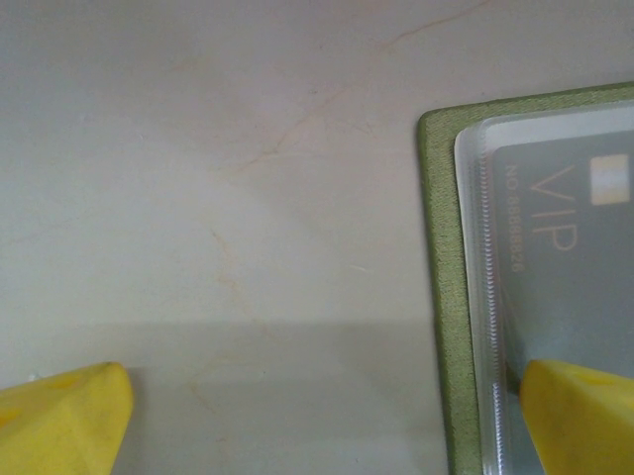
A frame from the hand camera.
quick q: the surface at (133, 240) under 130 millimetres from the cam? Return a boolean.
True
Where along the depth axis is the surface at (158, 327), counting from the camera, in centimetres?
The surface at (158, 327) sits about 10.0 centimetres away.
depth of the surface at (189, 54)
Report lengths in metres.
Approximately 0.093 metres.
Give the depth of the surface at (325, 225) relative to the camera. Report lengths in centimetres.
The surface at (325, 225) sits about 9.8 centimetres away.
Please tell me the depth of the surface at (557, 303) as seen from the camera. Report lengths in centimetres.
The camera is 9.6 centimetres from the surface at (557, 303).
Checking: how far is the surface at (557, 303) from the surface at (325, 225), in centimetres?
I get 6.1 centimetres.
